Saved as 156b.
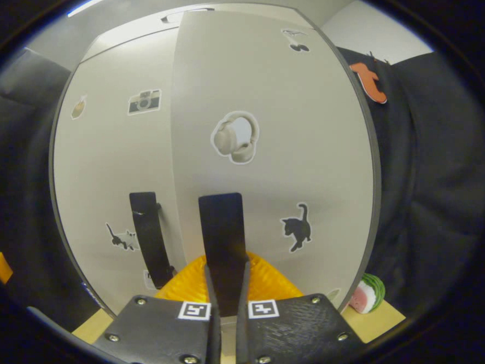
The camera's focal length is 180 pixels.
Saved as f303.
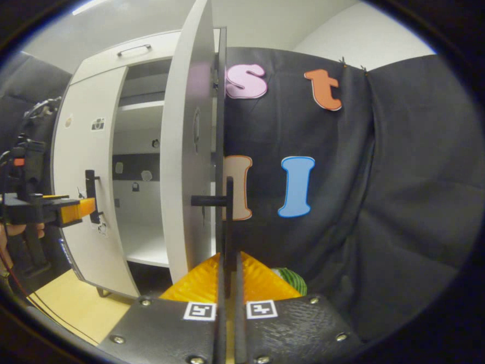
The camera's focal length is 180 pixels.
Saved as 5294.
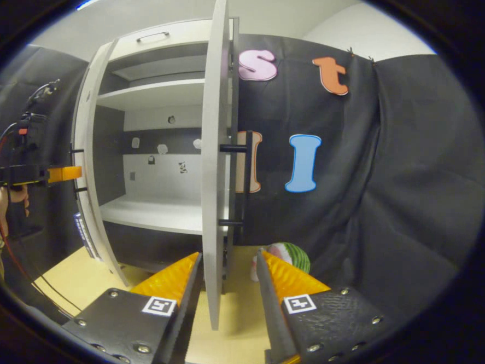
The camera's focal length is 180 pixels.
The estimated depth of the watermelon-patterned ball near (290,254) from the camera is 59cm.
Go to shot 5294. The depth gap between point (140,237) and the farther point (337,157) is 12cm.
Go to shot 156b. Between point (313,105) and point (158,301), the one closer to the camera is point (158,301).
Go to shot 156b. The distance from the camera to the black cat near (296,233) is 14cm.
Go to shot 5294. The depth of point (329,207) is 70cm.
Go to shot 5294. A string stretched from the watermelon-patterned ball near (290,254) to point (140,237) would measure 56cm.
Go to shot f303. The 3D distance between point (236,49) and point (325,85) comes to 38cm.
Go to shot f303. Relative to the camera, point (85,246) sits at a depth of 30cm.
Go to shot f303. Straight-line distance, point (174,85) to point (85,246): 51cm.
